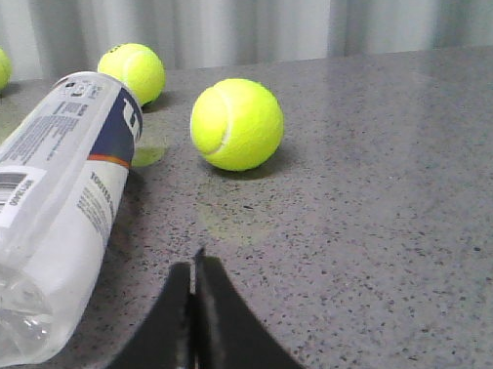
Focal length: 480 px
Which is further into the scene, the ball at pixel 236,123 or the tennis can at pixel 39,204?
the ball

